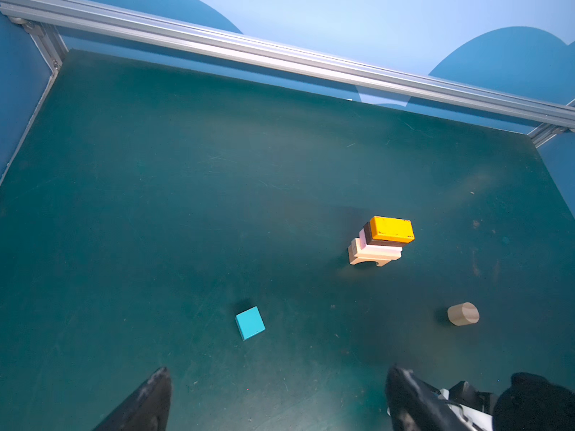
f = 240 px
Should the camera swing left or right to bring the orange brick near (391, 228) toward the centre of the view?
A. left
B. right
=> B. right
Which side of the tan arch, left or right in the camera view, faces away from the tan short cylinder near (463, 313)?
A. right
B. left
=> B. left
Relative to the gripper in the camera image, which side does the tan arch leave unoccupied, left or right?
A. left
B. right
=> A. left
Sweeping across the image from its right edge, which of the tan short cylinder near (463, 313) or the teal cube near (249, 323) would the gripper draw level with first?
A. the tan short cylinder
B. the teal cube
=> A. the tan short cylinder
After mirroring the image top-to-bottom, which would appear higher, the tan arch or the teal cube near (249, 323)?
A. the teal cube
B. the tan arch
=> A. the teal cube
